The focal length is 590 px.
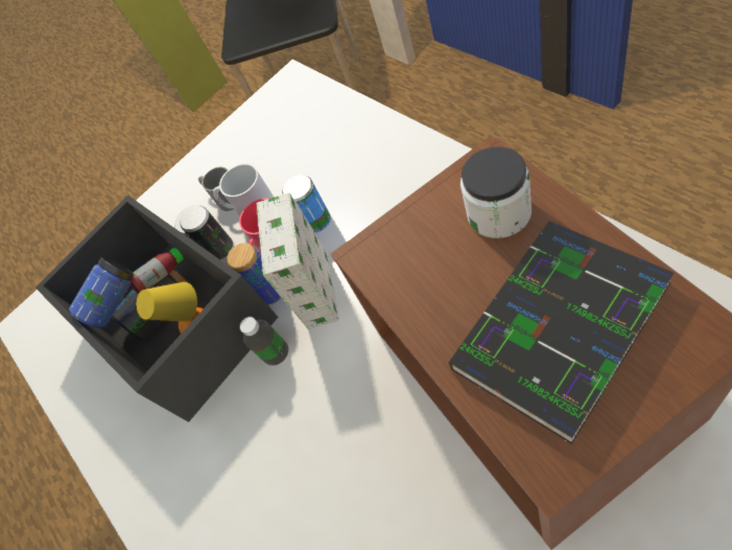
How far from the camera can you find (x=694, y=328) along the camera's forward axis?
669mm

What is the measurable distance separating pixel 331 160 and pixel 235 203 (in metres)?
0.25

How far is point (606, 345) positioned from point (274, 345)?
598 millimetres

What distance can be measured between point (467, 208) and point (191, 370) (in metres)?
0.58

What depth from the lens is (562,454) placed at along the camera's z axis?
641mm

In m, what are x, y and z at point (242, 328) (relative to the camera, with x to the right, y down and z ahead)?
(-0.217, 0.095, 1.028)

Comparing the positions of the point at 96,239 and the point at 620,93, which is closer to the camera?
the point at 96,239

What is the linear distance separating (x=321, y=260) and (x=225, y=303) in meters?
0.20

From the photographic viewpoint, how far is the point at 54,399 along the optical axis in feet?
3.99

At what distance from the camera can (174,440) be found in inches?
43.05

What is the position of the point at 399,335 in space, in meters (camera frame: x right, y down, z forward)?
(0.043, 0.078, 0.762)

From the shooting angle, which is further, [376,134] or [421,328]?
[376,134]

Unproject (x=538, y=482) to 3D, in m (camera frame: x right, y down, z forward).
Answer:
(0.183, 0.220, 0.633)

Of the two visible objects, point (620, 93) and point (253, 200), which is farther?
point (620, 93)

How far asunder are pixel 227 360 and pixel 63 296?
392 mm

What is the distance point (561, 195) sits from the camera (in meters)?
0.80

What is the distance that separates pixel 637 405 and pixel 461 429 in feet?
1.15

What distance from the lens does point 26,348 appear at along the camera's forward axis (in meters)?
1.31

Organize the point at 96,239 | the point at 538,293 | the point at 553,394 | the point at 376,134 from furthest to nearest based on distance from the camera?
the point at 376,134
the point at 96,239
the point at 538,293
the point at 553,394

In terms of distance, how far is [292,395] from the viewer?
42.32 inches

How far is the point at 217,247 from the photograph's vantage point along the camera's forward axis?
124.8cm

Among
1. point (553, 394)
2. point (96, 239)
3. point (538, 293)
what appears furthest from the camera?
point (96, 239)

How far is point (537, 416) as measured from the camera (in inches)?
25.31
